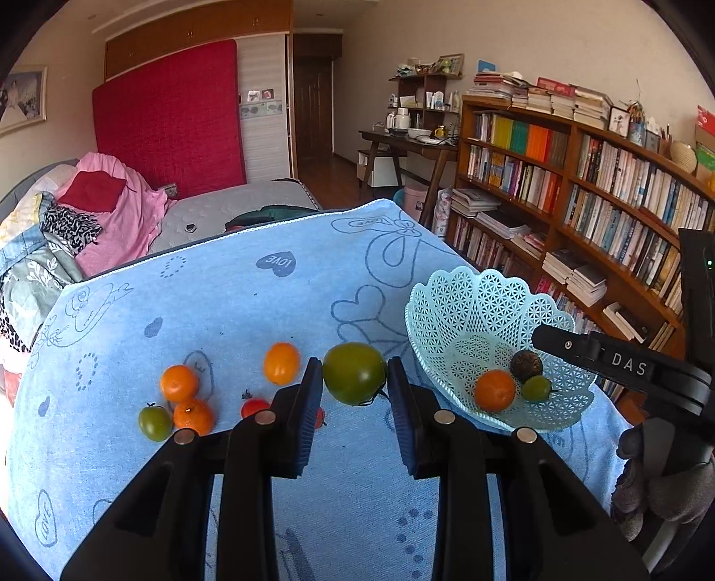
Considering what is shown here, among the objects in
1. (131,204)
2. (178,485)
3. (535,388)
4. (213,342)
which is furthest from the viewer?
(131,204)

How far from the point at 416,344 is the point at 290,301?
18.8 cm

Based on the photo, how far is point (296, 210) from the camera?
3.446 ft

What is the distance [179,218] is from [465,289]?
184.6 cm

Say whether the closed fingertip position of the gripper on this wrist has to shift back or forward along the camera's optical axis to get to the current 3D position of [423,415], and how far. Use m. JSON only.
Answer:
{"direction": "back", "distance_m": 0.048}

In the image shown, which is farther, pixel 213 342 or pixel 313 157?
pixel 313 157

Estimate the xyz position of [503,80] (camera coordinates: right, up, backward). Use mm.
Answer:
(788, 1140, -961)

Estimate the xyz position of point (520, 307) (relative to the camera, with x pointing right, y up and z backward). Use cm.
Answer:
(20.5, -1.6, -29.8)

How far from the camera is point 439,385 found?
17.9 centimetres

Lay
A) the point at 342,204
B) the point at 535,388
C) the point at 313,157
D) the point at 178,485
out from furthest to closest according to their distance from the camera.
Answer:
the point at 313,157
the point at 342,204
the point at 535,388
the point at 178,485

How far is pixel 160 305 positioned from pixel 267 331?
192mm

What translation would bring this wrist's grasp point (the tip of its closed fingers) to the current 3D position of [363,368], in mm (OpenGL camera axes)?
(4, 3, 16)

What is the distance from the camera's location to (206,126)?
6.990 feet

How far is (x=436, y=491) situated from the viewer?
17.0cm

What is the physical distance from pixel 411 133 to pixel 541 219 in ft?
3.763

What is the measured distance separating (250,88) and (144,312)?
10.652 ft

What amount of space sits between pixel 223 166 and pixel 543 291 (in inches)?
118.83

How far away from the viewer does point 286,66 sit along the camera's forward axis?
2323 mm

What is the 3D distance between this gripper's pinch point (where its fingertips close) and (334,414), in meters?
0.126

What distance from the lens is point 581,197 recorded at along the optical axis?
897 millimetres

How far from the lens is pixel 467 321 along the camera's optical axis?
1.004 feet

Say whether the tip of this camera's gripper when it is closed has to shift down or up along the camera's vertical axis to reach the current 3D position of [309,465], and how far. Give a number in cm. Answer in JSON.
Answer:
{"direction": "down", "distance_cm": 10.6}

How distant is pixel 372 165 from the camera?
260.1 centimetres

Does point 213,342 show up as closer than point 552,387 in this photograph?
No

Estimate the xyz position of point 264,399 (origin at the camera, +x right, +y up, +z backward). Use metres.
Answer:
(-0.087, -0.100, -0.240)

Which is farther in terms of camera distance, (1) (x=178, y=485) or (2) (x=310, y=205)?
(2) (x=310, y=205)

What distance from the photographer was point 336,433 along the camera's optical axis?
0.217 meters
